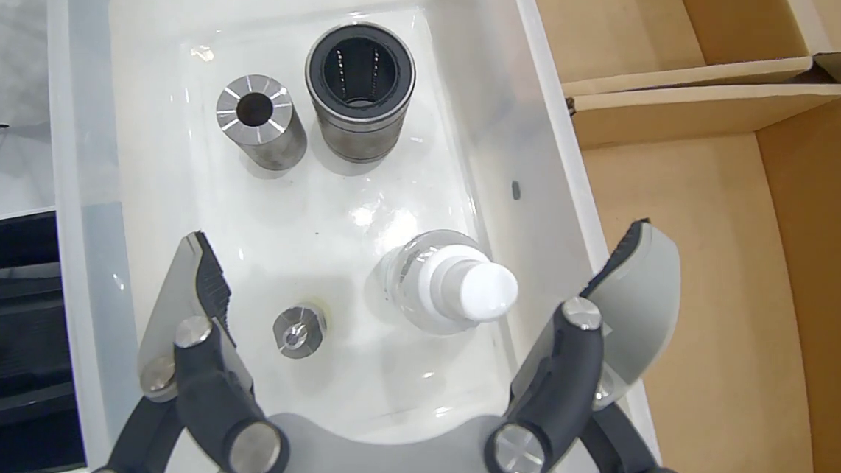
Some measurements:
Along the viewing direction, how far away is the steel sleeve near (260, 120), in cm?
18 centimeters

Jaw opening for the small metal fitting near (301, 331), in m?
0.02 meters

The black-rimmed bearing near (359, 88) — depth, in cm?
21 centimeters

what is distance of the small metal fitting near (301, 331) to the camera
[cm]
16 centimeters

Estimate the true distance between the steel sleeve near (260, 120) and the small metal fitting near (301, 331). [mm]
110 millimeters

